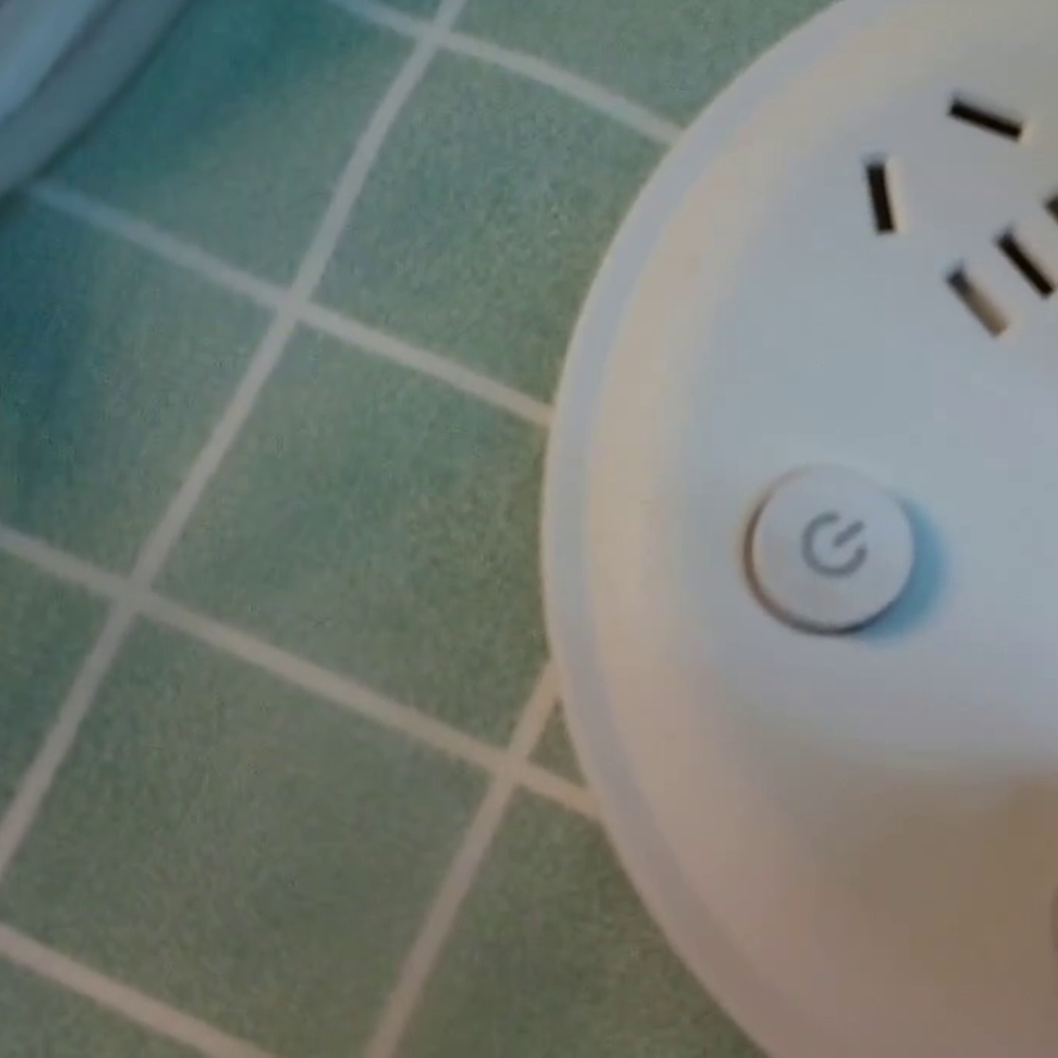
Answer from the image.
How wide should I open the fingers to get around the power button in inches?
0.6
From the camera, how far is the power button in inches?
5.0
